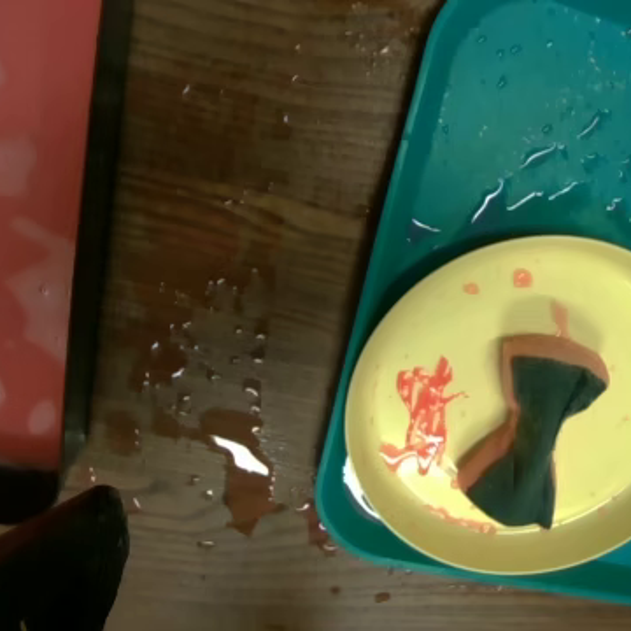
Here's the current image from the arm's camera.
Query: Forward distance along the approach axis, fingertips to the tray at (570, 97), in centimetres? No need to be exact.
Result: approximately 20 centimetres
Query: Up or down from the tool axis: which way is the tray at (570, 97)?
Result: up
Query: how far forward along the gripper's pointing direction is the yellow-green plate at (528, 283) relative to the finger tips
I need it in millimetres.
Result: approximately 184 millimetres
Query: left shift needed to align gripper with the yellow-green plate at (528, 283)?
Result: no
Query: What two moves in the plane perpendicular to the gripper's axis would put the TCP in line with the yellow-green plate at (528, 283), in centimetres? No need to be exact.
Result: right by 6 centimetres, down by 3 centimetres
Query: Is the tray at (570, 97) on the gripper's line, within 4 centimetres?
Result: no
